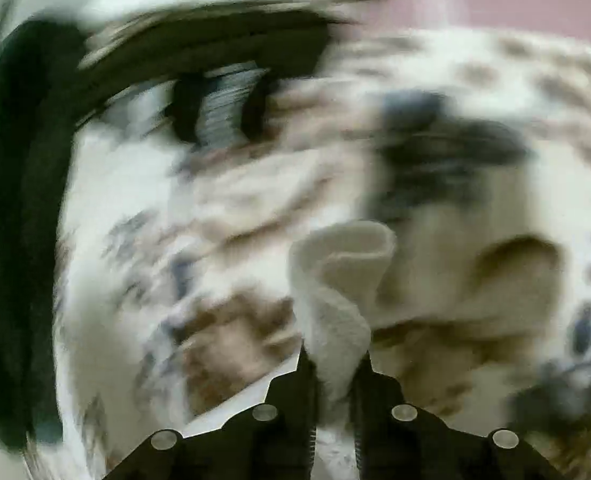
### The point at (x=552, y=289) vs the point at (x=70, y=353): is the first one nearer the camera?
Yes

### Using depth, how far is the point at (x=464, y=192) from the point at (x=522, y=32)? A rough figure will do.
Around 9cm

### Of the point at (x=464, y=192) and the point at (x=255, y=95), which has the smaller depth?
The point at (x=464, y=192)

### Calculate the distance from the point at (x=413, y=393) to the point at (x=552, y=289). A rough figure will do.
Around 6cm

